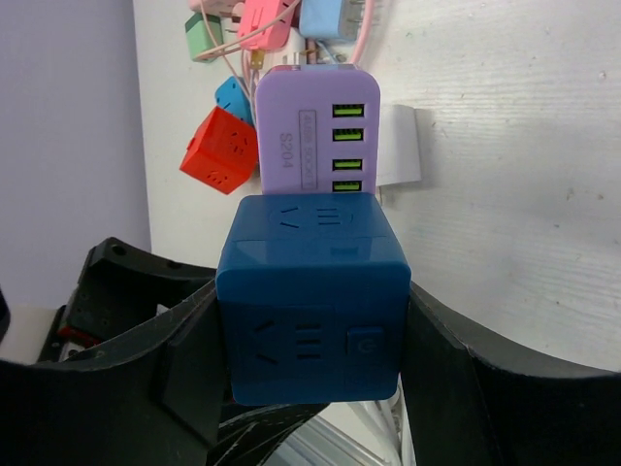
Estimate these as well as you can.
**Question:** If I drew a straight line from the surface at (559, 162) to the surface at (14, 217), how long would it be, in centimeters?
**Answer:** 69.8 centimeters.

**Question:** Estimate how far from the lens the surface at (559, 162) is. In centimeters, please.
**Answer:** 22.5 centimeters.

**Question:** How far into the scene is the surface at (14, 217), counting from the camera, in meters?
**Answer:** 0.572 meters.

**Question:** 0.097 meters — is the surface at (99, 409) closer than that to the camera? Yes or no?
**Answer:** Yes.

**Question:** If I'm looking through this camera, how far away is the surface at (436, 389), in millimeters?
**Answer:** 92 millimeters.

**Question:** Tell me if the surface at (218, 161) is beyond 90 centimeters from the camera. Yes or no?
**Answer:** No.

